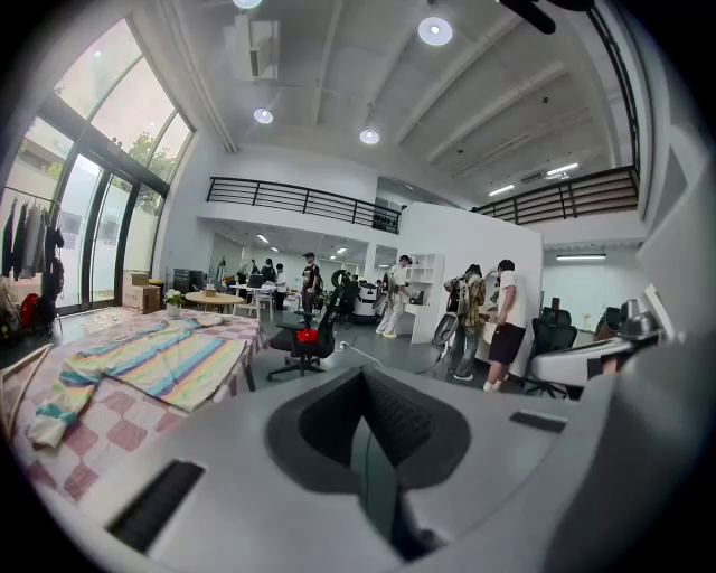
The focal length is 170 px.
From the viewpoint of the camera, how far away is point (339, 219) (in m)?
4.75

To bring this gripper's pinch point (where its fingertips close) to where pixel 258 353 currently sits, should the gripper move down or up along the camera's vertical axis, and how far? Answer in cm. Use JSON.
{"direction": "down", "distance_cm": 80.2}

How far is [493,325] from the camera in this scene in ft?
5.69

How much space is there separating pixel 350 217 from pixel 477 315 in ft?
14.50

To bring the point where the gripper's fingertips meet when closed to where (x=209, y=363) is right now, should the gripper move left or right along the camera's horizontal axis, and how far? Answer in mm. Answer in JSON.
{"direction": "left", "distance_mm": 484}

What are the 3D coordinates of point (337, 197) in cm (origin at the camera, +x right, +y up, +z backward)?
(-65.3, 268.9, -481.1)

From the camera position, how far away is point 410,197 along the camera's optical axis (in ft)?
21.84

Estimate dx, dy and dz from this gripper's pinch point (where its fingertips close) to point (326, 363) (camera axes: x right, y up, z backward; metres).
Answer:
(-0.407, -0.909, -1.837)

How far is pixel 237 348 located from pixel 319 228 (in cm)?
449.1

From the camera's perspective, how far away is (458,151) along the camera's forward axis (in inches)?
173.90

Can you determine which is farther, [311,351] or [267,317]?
[267,317]

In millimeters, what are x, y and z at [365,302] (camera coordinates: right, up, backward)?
(165, -439, -4155)

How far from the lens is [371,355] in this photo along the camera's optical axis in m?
2.39

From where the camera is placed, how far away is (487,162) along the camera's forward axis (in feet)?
14.89

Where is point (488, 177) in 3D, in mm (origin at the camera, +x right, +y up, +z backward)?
(5455, 4542, -5334)

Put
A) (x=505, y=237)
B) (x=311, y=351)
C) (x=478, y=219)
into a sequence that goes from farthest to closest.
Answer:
(x=478, y=219), (x=505, y=237), (x=311, y=351)

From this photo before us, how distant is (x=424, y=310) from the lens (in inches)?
126.39

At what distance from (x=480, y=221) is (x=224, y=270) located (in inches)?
302.47

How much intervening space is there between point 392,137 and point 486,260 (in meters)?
5.43

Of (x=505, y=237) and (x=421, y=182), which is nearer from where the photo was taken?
(x=505, y=237)

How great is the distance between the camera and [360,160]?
4.91 meters

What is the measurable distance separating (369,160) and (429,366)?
614.6cm

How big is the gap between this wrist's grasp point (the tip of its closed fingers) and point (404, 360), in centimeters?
251.1

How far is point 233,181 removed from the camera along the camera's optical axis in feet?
12.90

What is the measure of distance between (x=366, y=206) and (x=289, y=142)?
130.22 inches

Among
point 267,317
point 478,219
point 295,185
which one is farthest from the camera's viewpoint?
point 295,185

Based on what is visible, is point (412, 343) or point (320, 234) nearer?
point (412, 343)
